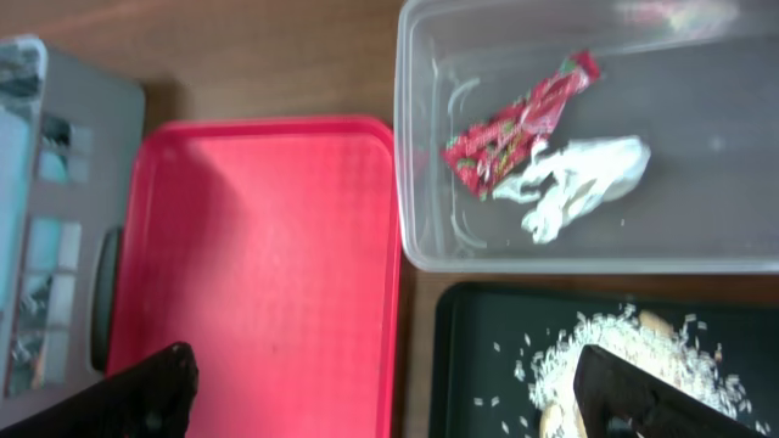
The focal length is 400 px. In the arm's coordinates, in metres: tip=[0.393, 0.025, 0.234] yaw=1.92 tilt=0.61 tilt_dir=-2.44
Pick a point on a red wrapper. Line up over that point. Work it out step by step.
Red wrapper: pixel (491, 147)
Where the gripper would land: (454, 300)
Offset right in the image ≈ 0.032 m
Offset up in the image ≈ 0.123 m
Image right, in the arm's axes = (cos(yaw), sin(yaw)) = (cos(1.92), sin(1.92)) = (-0.342, 0.940)
Image up, in the arm's axes = (-sin(yaw), cos(yaw)) = (-0.940, -0.342)
Move = offset right * image right + offset up * image up = 0.032 * (-0.342, 0.940) + 0.123 * (-0.940, -0.342) = (-0.127, -0.012) m
Target = tip + move = (0.393, 0.025) + (-0.127, -0.012) = (0.266, 0.013) m
Distance to move = sqrt((-0.127)^2 + (-0.012)^2) = 0.128 m
Lined up before the move (within 0.02 m)? 0.128 >= 0.02, so no
